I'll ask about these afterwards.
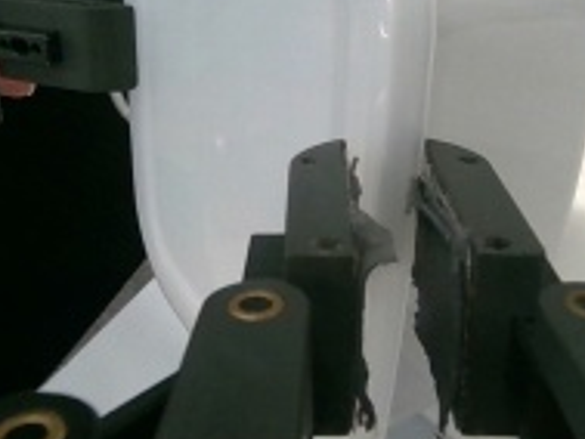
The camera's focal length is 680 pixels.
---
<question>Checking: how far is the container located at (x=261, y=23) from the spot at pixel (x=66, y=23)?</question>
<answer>62 mm</answer>
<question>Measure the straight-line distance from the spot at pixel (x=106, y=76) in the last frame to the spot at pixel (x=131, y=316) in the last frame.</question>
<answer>412 mm</answer>
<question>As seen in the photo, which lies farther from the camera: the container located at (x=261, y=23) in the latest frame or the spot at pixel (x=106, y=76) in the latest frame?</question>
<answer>The spot at pixel (x=106, y=76) in the latest frame</answer>
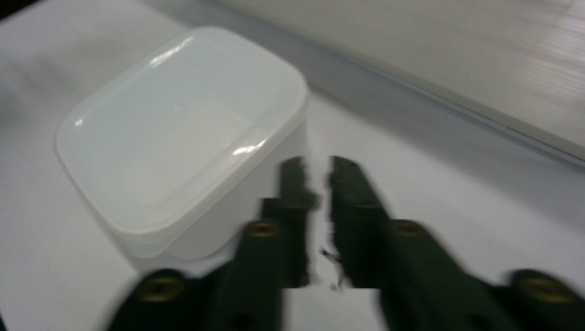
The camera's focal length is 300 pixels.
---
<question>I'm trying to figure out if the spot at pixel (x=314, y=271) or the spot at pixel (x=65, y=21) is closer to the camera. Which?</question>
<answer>The spot at pixel (x=314, y=271)</answer>
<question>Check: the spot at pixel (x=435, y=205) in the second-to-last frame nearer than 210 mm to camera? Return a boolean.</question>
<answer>True</answer>
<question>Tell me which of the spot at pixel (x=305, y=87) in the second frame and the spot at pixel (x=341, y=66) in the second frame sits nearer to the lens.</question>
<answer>The spot at pixel (x=305, y=87) in the second frame</answer>
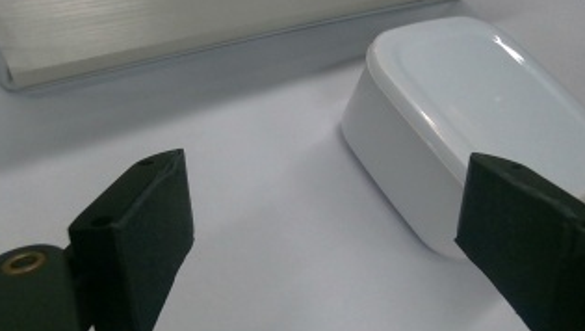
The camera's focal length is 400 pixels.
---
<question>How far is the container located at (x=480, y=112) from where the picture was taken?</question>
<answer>201 mm</answer>
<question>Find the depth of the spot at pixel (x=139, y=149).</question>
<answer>210 mm</answer>
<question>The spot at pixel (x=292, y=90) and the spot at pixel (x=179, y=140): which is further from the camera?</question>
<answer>The spot at pixel (x=292, y=90)</answer>
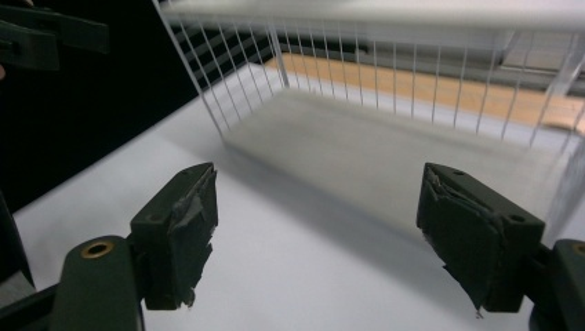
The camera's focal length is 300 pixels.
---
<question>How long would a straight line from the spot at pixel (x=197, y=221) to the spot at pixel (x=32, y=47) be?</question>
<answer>198 mm</answer>
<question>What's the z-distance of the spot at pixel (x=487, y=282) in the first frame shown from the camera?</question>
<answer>74 mm</answer>
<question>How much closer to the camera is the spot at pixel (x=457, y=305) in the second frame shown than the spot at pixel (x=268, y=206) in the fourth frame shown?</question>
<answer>306 mm</answer>
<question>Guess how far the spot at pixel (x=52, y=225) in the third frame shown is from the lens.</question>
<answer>176 mm</answer>
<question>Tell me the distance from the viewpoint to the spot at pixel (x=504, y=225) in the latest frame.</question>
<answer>66 mm</answer>
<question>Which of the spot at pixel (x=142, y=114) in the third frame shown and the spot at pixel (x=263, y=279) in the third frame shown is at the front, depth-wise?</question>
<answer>The spot at pixel (x=263, y=279) in the third frame shown</answer>
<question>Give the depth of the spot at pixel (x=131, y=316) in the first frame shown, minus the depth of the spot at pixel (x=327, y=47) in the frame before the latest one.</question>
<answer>270 mm</answer>
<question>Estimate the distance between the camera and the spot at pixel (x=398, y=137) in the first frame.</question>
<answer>109 mm</answer>
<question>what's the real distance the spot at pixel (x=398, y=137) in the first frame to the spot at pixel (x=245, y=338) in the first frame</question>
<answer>54 mm</answer>
